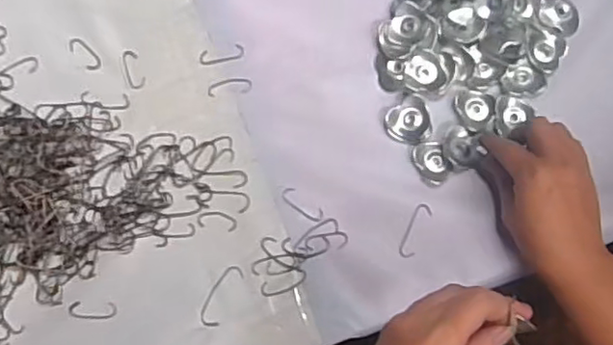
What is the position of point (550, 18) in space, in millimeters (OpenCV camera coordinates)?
(204, -129, 513)

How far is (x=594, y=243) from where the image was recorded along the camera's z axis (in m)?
0.421

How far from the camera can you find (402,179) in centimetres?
50.2

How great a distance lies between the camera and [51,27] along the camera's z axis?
1.926ft

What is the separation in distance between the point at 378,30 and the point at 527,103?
0.138 metres

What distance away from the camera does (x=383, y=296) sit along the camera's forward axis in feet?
1.594

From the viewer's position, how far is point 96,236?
53.1 centimetres

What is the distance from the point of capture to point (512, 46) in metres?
0.506

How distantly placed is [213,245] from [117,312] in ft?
0.296

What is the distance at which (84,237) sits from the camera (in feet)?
1.747

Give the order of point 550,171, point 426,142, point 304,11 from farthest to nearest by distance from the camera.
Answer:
point 304,11
point 426,142
point 550,171

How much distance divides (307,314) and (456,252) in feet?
0.415

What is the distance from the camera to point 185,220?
525mm

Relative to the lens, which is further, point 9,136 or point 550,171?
point 9,136

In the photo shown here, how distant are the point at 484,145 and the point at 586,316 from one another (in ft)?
0.502

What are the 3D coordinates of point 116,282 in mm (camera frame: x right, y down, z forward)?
(-147, 88, 522)

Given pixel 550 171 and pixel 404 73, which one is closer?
pixel 550 171

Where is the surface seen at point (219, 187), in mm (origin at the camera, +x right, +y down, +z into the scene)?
(-68, 13, 528)

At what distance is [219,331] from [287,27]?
25.6 cm

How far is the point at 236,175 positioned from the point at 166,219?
2.56 inches

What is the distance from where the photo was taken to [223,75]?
55.3 cm

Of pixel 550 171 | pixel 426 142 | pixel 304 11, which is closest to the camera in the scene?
pixel 550 171

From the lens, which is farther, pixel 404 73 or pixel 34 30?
pixel 34 30
